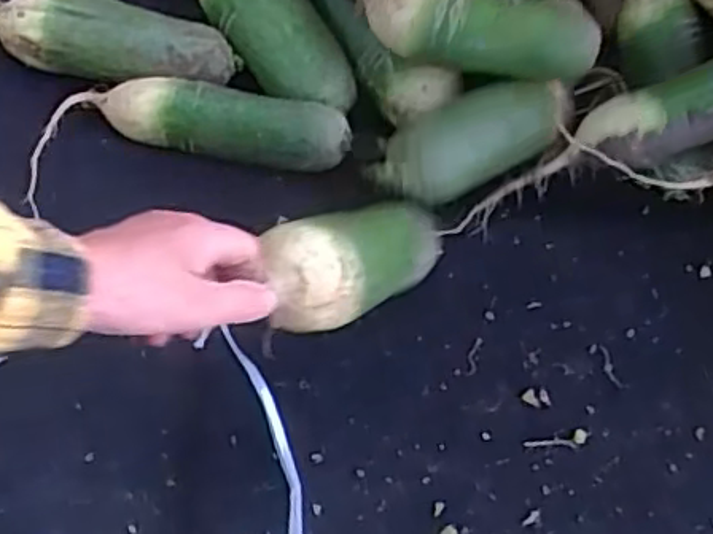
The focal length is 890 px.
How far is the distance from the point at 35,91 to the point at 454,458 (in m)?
0.417

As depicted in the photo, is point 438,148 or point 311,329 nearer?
point 311,329

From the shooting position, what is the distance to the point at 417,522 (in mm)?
550

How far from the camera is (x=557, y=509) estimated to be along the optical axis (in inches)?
21.84

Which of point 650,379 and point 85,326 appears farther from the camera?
point 650,379

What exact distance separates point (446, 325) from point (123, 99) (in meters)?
0.280

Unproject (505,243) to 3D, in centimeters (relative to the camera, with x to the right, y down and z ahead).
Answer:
(10.4, -1.6, 62.4)

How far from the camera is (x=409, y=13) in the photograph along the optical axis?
59.6 centimetres

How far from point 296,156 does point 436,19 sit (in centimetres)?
13.1

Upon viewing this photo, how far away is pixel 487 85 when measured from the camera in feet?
2.049

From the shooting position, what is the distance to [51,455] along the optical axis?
0.564 meters

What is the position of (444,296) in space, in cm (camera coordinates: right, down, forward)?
(6.0, 2.0, 60.5)

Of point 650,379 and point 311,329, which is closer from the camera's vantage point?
point 311,329

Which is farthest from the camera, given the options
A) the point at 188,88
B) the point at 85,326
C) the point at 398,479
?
the point at 188,88

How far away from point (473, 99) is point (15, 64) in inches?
13.59

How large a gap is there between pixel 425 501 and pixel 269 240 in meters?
0.199

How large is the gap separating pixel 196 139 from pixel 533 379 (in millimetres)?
286

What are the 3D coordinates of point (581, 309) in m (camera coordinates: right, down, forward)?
(0.152, 0.029, 0.605)

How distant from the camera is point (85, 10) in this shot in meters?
0.638

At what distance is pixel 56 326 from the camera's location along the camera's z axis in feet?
1.244

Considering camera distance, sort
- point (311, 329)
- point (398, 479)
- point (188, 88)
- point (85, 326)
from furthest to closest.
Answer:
1. point (188, 88)
2. point (398, 479)
3. point (311, 329)
4. point (85, 326)

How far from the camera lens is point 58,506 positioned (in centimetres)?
55.3

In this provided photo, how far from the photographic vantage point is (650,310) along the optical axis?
0.608 metres
